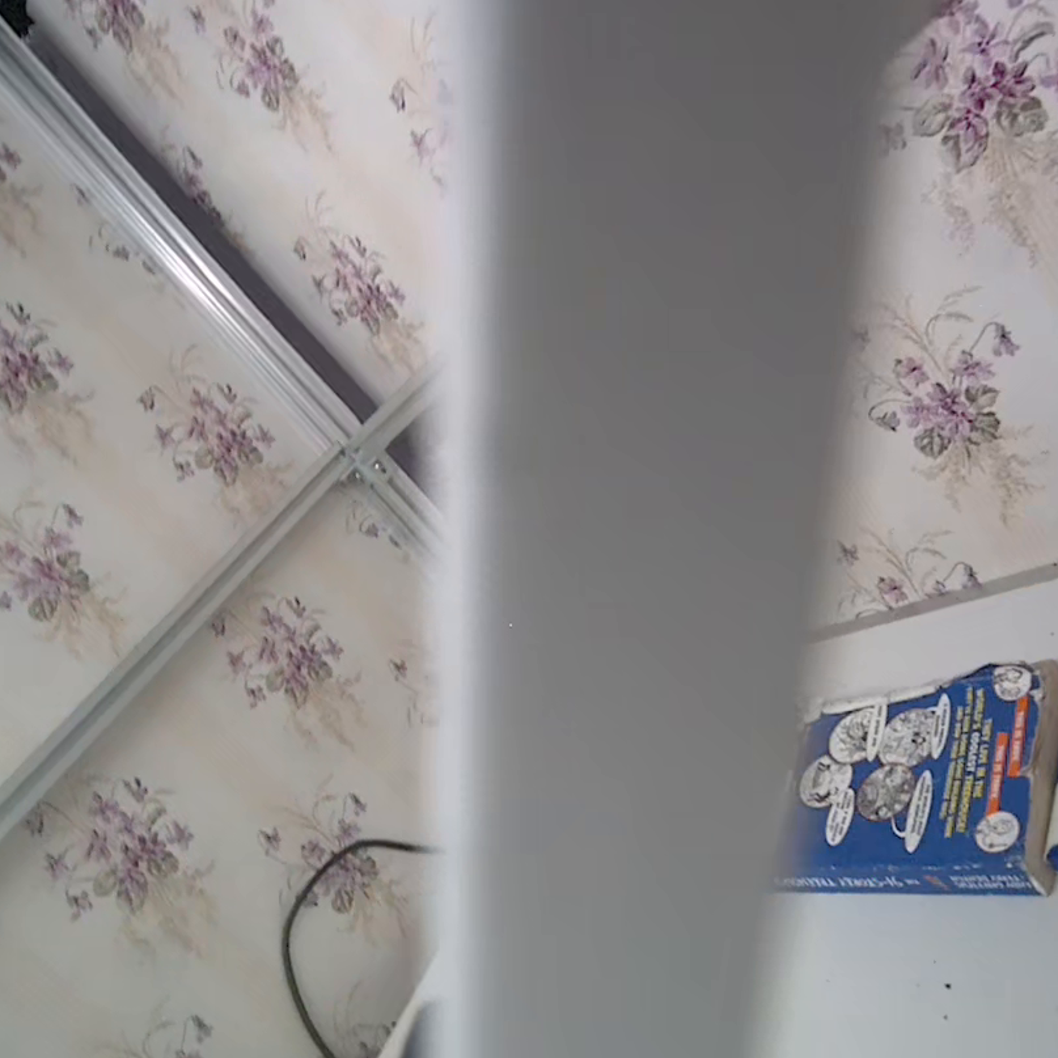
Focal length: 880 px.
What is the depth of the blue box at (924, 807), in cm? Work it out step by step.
True span ≈ 11.7 cm
Edge pixels: (924, 892), (926, 689)
Span in the image = √((926 - 924)² + (892 - 689)²) = 203 px
Depth = focal length × true span / span in the image = 880 × 11.7 / 203 = 50.7 cm
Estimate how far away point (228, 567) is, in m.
0.887
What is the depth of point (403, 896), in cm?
92.0
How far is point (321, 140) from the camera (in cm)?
84.2
